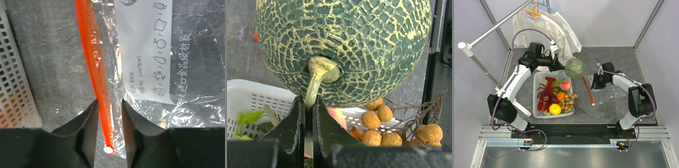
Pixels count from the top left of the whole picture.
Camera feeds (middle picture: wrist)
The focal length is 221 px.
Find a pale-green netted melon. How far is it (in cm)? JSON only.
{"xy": [343, 17], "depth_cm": 10.9}
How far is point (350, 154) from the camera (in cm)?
3.3
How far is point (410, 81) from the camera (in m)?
0.477
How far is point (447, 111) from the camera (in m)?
0.472
